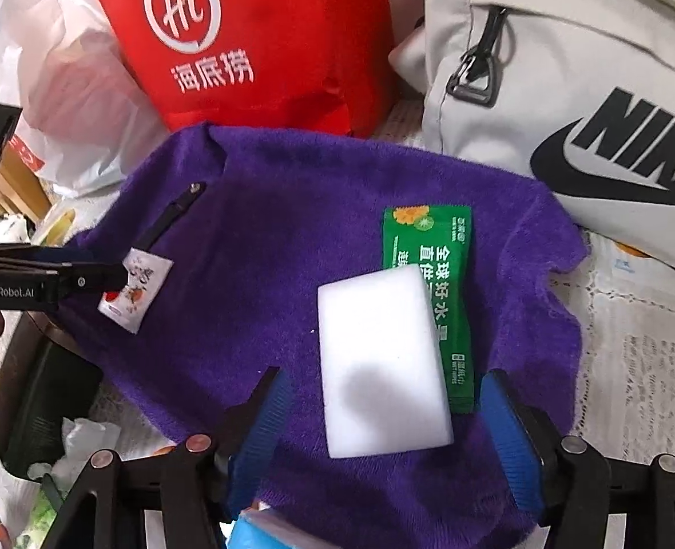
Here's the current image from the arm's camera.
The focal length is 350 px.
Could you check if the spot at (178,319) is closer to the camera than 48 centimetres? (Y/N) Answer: Y
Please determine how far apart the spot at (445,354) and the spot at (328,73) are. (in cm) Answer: 19.1 centimetres
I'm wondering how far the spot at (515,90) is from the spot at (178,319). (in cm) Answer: 25.0 centimetres
